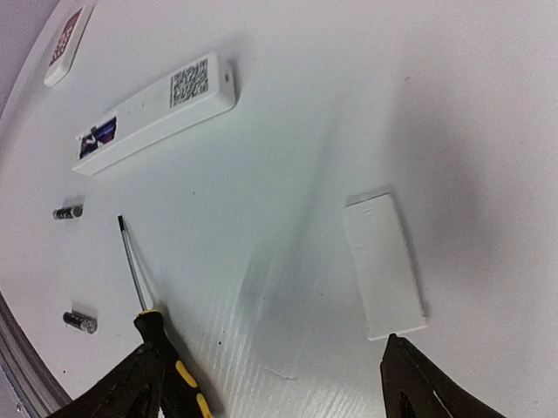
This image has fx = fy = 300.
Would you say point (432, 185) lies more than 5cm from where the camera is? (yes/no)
Yes.
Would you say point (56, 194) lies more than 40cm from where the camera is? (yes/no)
No.
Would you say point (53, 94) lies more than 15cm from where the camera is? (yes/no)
Yes.
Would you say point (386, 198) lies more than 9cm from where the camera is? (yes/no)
Yes.
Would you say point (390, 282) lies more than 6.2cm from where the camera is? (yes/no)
Yes.
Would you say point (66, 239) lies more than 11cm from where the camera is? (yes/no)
Yes.
